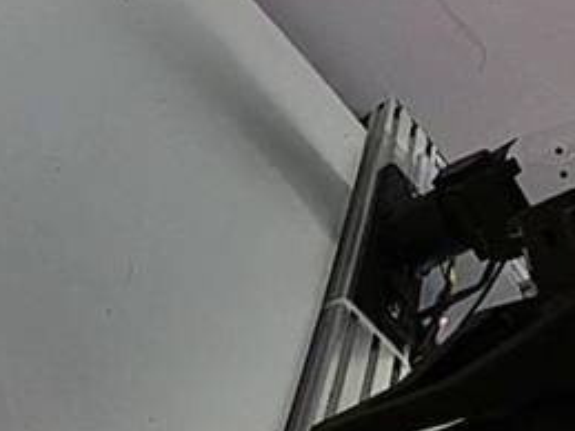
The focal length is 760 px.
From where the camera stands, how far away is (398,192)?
721 millimetres

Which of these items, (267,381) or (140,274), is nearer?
(140,274)

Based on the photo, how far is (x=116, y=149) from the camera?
0.48 meters

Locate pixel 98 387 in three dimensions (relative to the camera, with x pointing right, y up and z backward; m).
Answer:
(-0.100, -0.093, -0.391)

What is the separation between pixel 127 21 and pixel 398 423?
45.4 centimetres

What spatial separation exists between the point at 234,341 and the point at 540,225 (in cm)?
30.8

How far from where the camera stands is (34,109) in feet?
1.45

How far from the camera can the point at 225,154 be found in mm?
576

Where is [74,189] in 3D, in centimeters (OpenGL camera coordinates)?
(-12.7, 1.5, -44.0)

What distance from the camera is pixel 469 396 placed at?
0.17 m

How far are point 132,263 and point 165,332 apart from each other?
0.05 meters

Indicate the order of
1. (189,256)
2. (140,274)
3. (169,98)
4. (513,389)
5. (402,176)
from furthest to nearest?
(402,176), (169,98), (189,256), (140,274), (513,389)

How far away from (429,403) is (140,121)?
1.258 ft

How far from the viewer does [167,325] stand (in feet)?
1.48

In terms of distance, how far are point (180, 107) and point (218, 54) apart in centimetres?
9.5

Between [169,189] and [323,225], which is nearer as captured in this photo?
[169,189]

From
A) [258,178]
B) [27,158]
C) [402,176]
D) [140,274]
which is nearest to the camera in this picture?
[27,158]

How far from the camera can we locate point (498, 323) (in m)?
0.21

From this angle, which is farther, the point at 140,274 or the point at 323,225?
the point at 323,225

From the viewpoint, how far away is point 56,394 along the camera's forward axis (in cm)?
36.8

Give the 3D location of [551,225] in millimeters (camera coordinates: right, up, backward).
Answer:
(75, -3, -206)

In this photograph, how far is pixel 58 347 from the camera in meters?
0.38

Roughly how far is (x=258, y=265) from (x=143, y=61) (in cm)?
17.3
